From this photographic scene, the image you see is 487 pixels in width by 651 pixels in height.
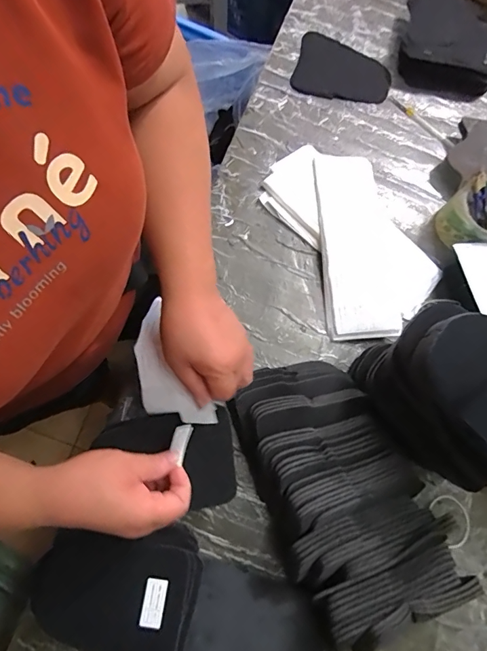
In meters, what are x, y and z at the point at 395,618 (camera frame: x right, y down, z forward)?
(0.146, 0.282, 0.392)

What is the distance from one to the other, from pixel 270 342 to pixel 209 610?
30.8cm

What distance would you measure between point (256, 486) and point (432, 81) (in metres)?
0.644

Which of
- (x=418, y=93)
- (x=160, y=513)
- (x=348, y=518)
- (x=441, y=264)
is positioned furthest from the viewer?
(x=418, y=93)

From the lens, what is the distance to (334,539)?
402mm

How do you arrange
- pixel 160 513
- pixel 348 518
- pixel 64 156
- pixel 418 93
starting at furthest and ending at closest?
pixel 418 93 → pixel 348 518 → pixel 160 513 → pixel 64 156

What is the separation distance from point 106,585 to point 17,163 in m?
0.408

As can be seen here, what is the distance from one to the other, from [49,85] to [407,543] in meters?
0.477

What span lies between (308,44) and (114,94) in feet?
1.696

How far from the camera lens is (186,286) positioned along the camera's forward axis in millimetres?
366

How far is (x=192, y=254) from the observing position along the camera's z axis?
0.370 metres

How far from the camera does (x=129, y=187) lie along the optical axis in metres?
0.269

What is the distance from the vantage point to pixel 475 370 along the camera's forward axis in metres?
0.342

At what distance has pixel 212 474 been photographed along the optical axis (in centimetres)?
44.0

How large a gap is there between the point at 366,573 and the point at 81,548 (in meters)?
0.293

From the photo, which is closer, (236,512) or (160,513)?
(160,513)

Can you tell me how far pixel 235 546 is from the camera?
47.8cm

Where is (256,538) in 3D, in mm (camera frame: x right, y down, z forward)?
(15, 253, 481)

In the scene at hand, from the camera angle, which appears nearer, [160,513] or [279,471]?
[160,513]

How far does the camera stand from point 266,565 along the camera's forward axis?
47.4cm

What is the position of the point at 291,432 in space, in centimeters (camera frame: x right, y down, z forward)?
(5.3, 11.5, 43.9)

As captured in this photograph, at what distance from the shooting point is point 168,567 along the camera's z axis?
1.390 feet
